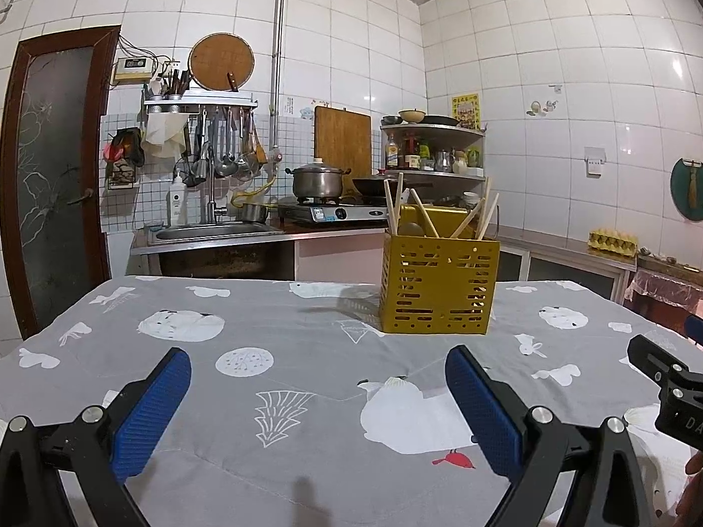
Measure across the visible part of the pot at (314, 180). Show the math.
Real span ≈ 17.9 cm
Opposite edges: (317, 161), (317, 198)
Span in pixels = 198 - 161 = 37 px
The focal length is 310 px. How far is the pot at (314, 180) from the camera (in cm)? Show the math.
Distance from the camera = focal length × real span / span in pixels = 310 × 17.9 / 37 = 150.0 cm
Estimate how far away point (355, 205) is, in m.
1.481
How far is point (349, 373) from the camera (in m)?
0.302
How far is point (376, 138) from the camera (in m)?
2.012
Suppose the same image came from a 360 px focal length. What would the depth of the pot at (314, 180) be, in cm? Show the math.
Distance from the camera = focal length × real span / span in pixels = 360 × 17.9 / 37 = 174.2 cm
